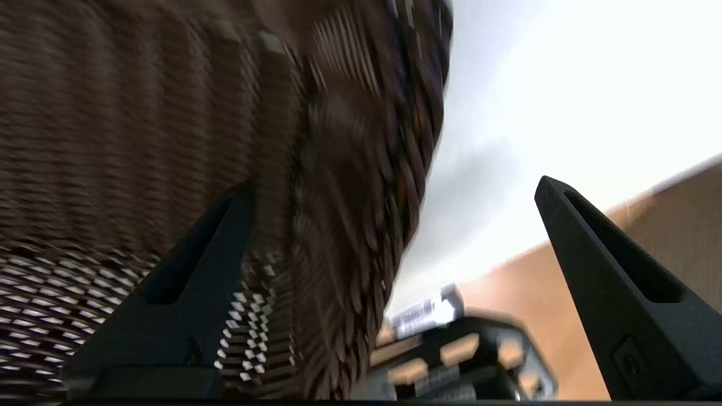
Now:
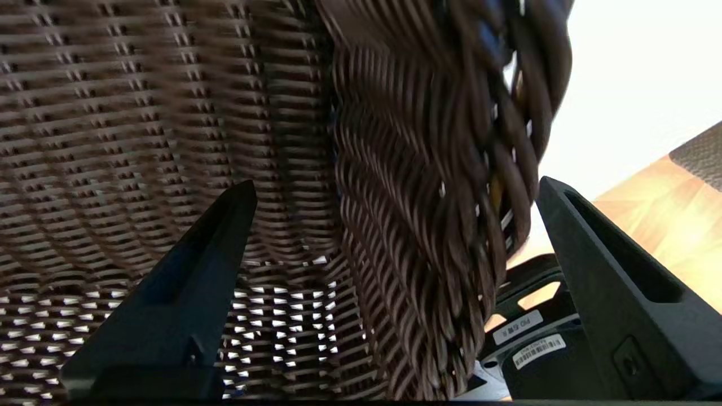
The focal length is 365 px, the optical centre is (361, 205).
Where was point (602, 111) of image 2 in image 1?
[519, 190]
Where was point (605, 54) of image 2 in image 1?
[522, 144]
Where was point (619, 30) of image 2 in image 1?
[533, 127]
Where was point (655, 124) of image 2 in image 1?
hidden
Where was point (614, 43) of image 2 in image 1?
[529, 136]
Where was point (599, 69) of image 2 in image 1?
[517, 155]
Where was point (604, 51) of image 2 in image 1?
[521, 141]
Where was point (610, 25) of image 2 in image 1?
[526, 122]
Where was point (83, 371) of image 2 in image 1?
on the gripper
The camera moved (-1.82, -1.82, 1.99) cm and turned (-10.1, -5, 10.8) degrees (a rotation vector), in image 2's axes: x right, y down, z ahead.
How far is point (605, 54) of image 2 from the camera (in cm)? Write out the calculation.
Match in image 1: (522, 144)
Lens distortion: small
With the camera's turn undone = (522, 144) rotated by (10.1, 5, -10.8) degrees = (550, 35)
Shift in x = 550 - 605 = -55 px
Pixels from centre = 550 - 361 = 189 px
Depth = (focal length * move right - pixels from centre * move ahead) / shift = (365 * (-1.82) - 189 * 1.99) / (-55) = (-664.3 - 376.11) / (-55) = -1040.41 / (-55) = 18.9 cm
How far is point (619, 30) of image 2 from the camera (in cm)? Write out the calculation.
Match in image 1: (533, 127)
Lens distortion: small
With the camera's turn undone = (533, 127) rotated by (10.1, 5, -10.8) degrees = (560, 12)
Shift in x = 560 - 619 = -59 px
Pixels from centre = 560 - 361 = 199 px
Depth = (focal length * move right - pixels from centre * move ahead) / shift = (365 * (-1.82) - 199 * 1.99) / (-59) = (-664.3 - 396.01) / (-59) = -1060.31 / (-59) = 18.0 cm
